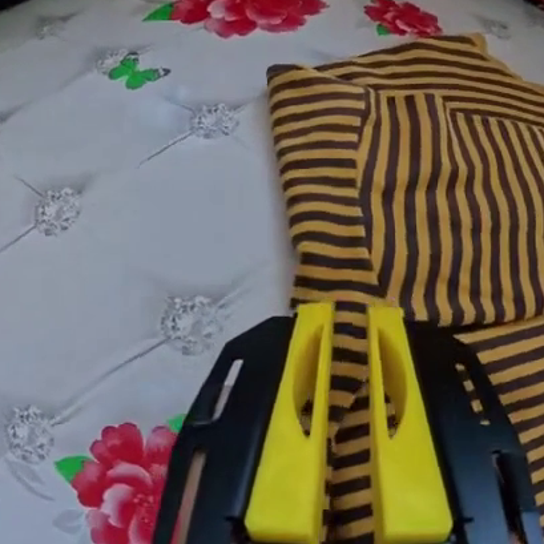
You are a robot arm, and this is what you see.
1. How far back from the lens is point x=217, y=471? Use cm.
7.0
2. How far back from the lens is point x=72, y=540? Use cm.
16.4
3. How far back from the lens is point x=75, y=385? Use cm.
19.8
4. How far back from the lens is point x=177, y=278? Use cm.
22.1
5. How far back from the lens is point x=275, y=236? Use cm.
23.2
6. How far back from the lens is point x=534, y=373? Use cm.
18.9
